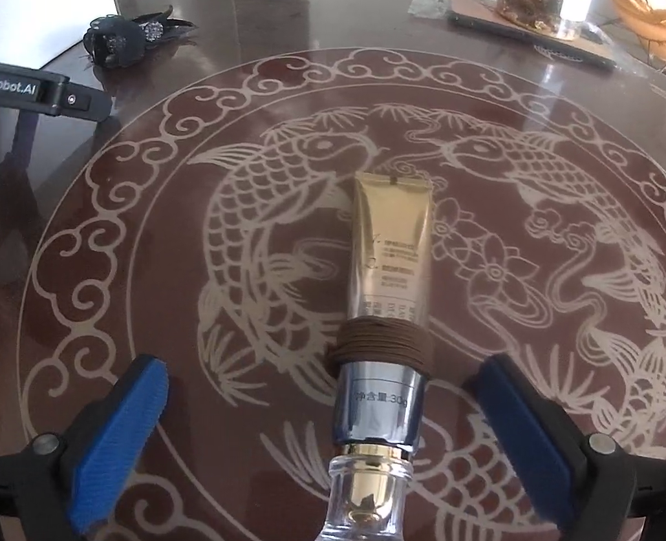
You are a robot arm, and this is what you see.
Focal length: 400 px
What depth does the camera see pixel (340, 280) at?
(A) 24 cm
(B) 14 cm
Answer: B
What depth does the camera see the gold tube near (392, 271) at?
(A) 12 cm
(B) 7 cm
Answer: A
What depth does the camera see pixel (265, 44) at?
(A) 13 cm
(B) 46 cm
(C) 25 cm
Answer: C
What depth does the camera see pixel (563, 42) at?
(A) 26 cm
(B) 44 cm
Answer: A
